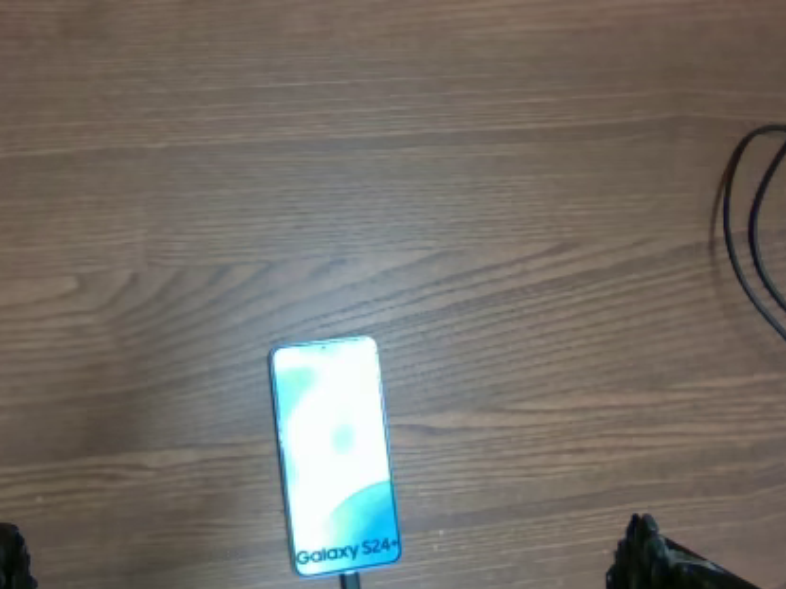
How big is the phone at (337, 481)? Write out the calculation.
Physical size ≈ 15.6 cm
Edge pixels: (321, 342), (348, 570)
Size in pixels = √((348 - 321)² + (570 - 342)²) = 230 px
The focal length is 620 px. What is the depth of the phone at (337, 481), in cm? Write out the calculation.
Depth = focal length · physical size / size in pixels = 620 · 15.6 / 230 = 42.1 cm
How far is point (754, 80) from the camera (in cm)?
52.9
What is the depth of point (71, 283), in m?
0.419
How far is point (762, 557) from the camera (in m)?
0.478
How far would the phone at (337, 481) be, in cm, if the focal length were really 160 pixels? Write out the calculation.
Depth = focal length · physical size / size in pixels = 160 · 15.6 / 230 = 10.9 cm
